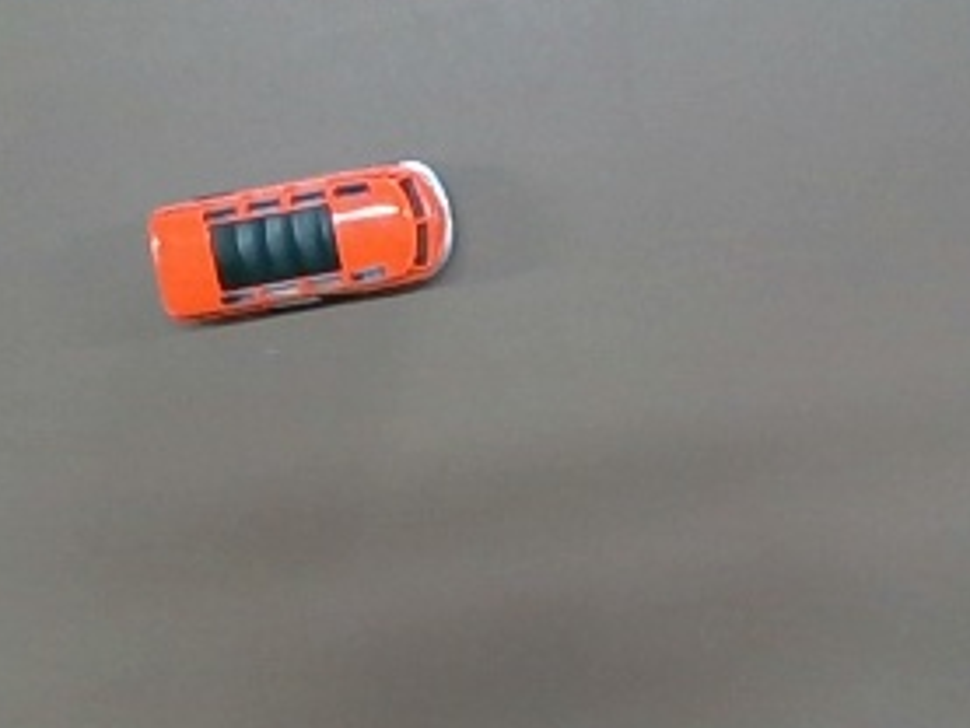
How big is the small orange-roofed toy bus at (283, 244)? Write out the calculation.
Real span ≈ 12.4 cm
Edges: (154, 267), (450, 216)
Span in the image = √((450 − 154)² + (267 − 216)²) = 300 px
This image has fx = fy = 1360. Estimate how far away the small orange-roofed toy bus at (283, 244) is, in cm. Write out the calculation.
Distance = focal length × real span / span in the image = 1360 × 12.4 / 300 = 56.2 cm
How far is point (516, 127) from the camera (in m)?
0.594
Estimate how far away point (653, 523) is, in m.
0.618
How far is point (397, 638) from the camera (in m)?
0.628
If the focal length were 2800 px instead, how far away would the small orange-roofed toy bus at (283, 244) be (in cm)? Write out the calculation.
Distance = focal length × real span / span in the image = 2800 × 12.4 / 300 = 115.7 cm
